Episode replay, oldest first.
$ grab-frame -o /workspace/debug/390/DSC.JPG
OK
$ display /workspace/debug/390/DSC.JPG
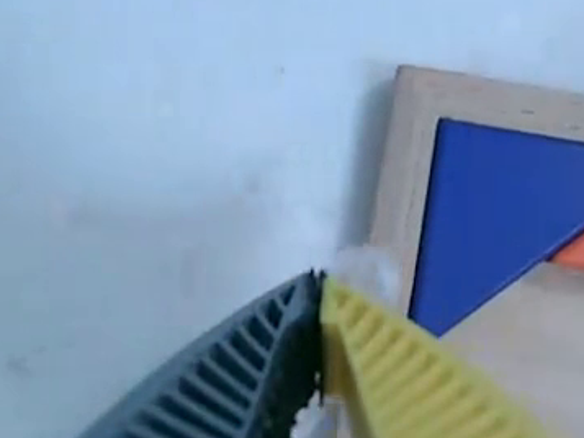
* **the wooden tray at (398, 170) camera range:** 15 centimeters.
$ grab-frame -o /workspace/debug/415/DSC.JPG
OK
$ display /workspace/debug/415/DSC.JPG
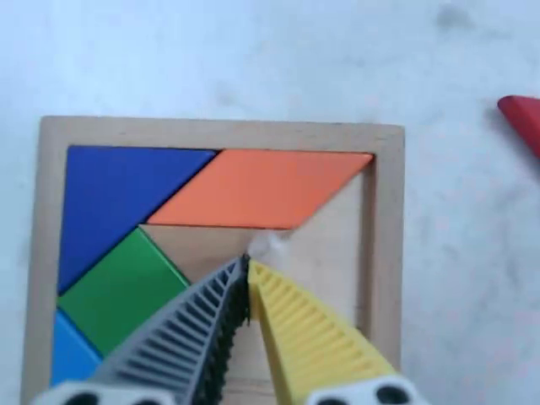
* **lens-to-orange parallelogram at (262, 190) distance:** 12 centimeters.
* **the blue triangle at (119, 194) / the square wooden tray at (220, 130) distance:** 4 centimeters.
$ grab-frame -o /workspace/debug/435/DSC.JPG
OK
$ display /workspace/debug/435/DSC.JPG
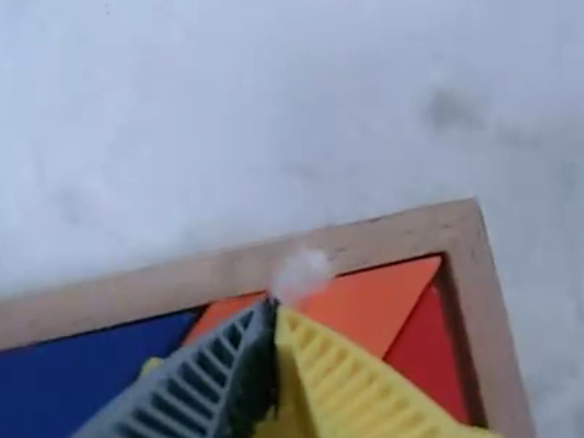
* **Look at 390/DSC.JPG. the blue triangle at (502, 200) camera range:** 14 centimeters.
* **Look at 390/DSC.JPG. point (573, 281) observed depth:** 15 centimeters.
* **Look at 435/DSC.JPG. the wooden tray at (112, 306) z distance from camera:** 13 centimeters.
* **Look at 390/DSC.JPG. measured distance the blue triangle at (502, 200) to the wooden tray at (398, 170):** 2 centimeters.
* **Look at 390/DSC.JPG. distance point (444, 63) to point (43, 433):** 11 centimeters.
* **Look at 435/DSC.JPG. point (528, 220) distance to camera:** 15 centimeters.
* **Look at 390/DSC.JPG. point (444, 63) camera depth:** 15 centimeters.
